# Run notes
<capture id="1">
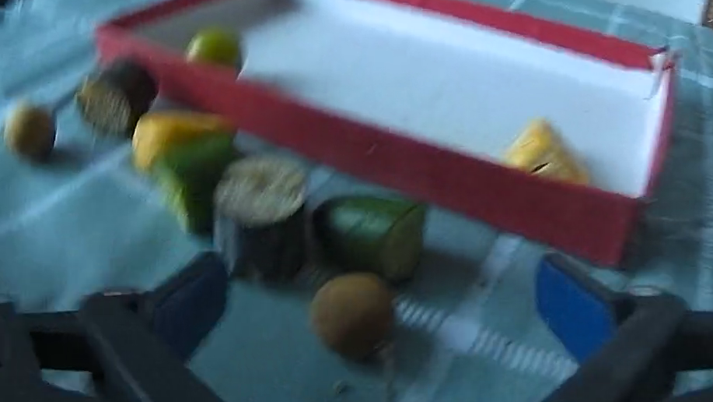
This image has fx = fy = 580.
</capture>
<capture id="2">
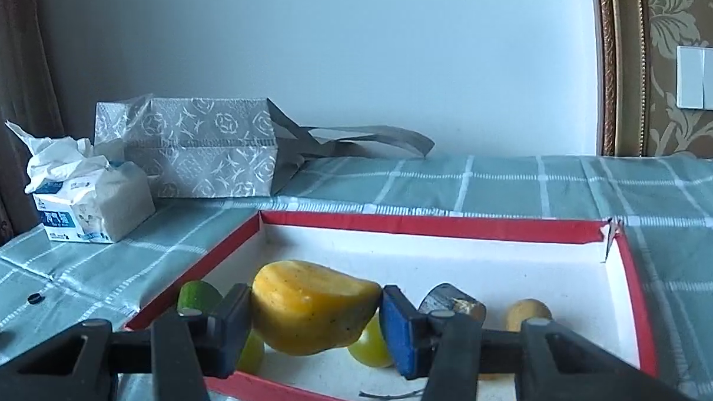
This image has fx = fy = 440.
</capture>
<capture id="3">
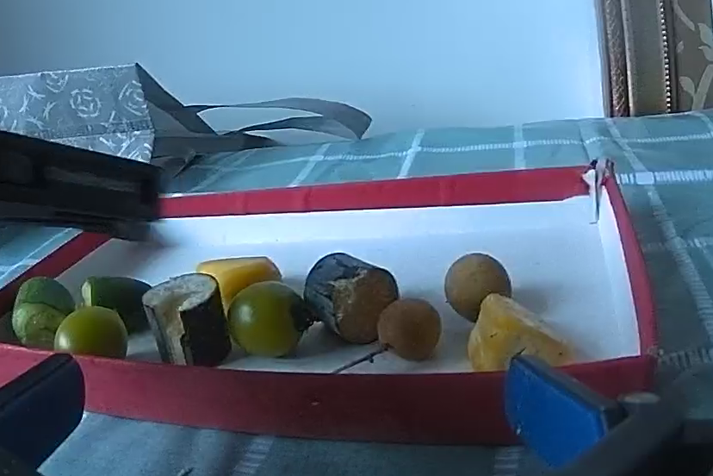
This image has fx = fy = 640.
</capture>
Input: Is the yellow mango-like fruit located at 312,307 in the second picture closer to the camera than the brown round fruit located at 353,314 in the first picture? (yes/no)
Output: yes
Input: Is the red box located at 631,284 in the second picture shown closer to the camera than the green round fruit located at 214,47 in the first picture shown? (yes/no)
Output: yes
